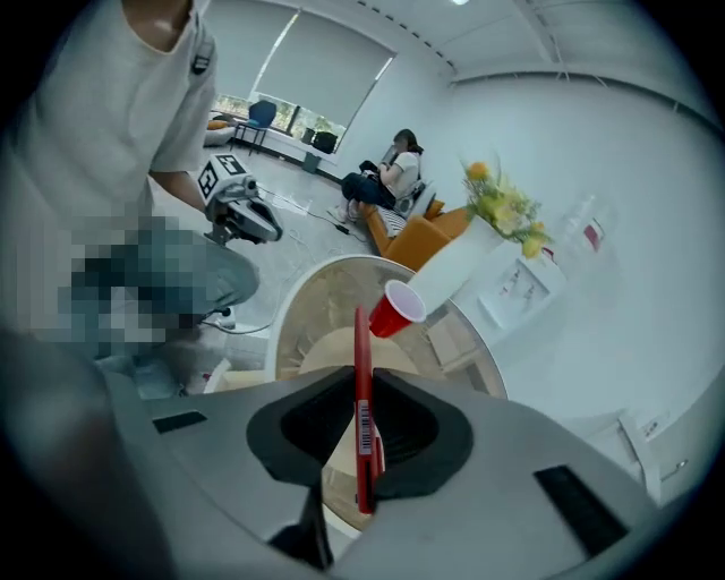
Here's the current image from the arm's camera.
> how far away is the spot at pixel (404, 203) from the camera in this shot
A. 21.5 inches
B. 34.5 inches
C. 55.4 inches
C.
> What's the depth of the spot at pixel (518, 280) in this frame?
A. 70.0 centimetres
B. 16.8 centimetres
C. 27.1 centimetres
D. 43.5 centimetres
A.
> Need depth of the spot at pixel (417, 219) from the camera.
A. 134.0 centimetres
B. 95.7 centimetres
B.
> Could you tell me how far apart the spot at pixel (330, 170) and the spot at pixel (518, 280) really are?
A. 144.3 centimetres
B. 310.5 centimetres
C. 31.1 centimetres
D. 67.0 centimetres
B.
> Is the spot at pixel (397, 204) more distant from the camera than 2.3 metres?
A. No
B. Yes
A.
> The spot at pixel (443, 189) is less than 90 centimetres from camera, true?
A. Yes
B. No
B.
